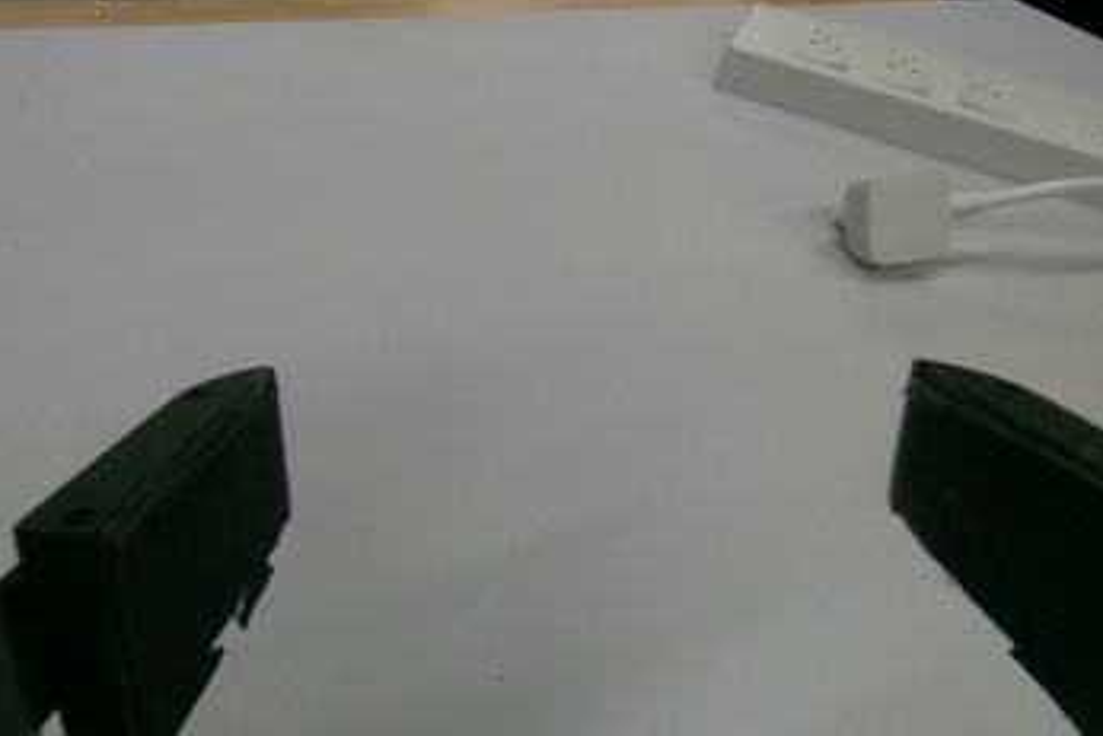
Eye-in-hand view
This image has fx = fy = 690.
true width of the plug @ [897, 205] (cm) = 4.0
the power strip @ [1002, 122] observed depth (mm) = 348
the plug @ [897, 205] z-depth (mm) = 269
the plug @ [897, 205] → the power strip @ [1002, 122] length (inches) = 5.4
